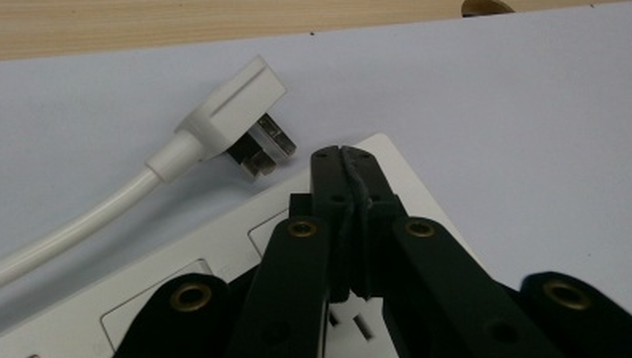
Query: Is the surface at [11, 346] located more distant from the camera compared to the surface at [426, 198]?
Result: No.
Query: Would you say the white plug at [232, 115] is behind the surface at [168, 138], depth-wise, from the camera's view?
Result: No.
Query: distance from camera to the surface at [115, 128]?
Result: 13.5 cm.
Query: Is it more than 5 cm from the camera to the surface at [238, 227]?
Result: Yes.
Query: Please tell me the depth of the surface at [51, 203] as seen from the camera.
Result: 12.1 cm.
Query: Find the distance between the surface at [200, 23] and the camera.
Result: 18.8 cm.
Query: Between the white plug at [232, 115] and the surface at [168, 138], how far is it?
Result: 4.2 cm.
